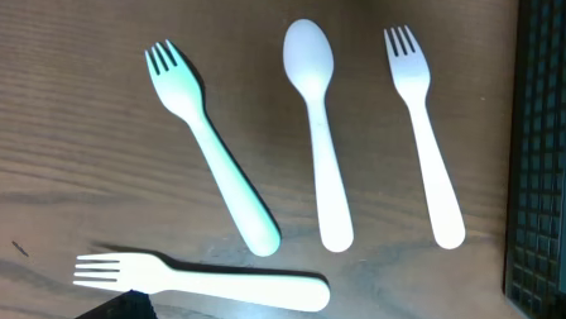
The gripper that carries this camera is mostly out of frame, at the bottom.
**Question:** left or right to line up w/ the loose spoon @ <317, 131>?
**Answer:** left

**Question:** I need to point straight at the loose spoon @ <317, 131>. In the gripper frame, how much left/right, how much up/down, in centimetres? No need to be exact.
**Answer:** left: 2 cm, then down: 3 cm

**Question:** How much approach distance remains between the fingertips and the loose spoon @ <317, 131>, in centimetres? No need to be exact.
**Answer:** approximately 19 cm

